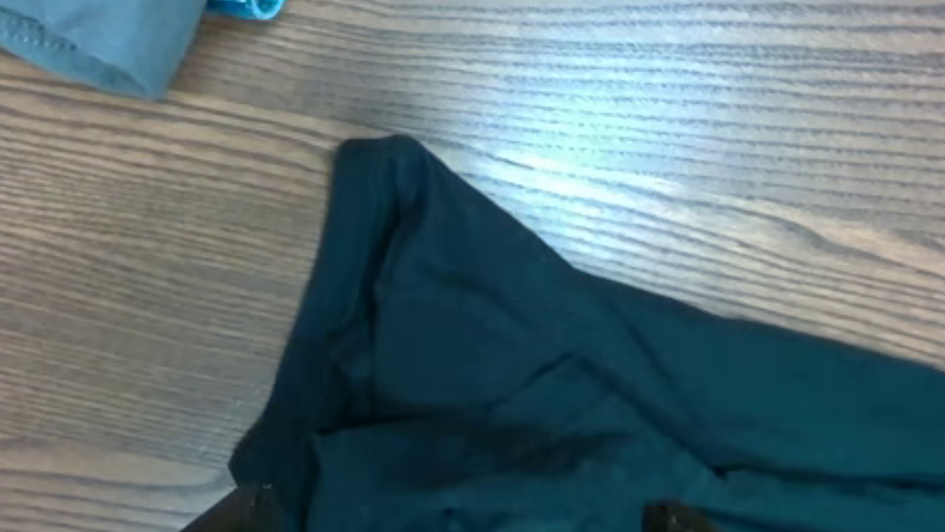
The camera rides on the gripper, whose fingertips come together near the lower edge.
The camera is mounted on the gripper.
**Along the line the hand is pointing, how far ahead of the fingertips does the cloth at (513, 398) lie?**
18.3 centimetres

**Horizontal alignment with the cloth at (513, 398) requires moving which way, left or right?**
Right

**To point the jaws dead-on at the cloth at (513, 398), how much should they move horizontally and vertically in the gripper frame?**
2.1 centimetres to the right, 11.3 centimetres down

